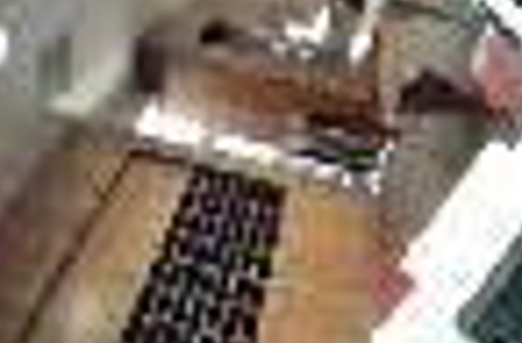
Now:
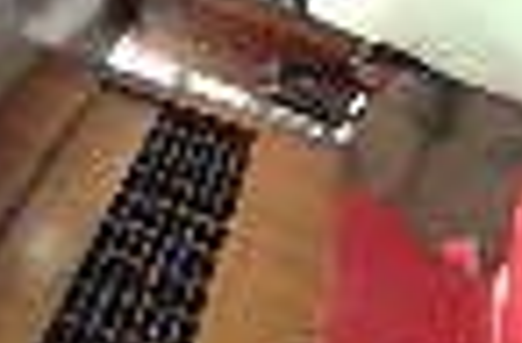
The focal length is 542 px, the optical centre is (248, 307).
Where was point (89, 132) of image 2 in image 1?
[123, 199]
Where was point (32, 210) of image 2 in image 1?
[71, 279]
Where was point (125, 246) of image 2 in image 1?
[167, 309]
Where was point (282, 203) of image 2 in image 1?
[319, 256]
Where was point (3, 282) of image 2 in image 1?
out of view
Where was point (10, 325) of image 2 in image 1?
out of view
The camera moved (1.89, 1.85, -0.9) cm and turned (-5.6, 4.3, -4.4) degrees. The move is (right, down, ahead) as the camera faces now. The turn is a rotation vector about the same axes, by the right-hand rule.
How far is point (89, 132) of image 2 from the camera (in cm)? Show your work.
In image 1: (123, 199)
Lens distortion: too large to triangulate
Estimated depth ≈ 407.8 cm
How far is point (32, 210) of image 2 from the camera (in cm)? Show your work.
In image 1: (71, 279)
Lens distortion: too large to triangulate
Estimated depth ≈ 355.0 cm
